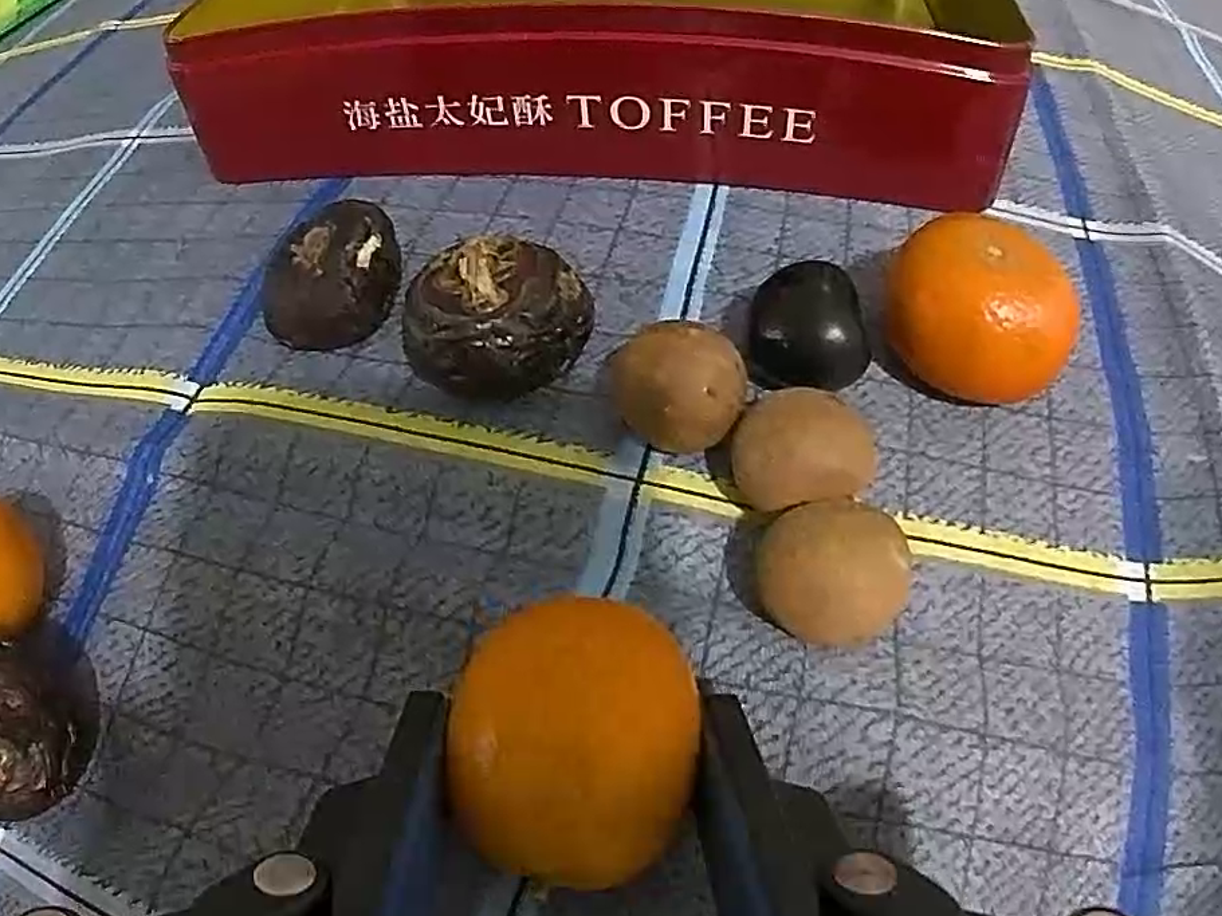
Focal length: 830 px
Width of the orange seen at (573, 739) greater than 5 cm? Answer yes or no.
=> no
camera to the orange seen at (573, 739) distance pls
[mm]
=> The range from the camera to the orange seen at (573, 739) is 100 mm.
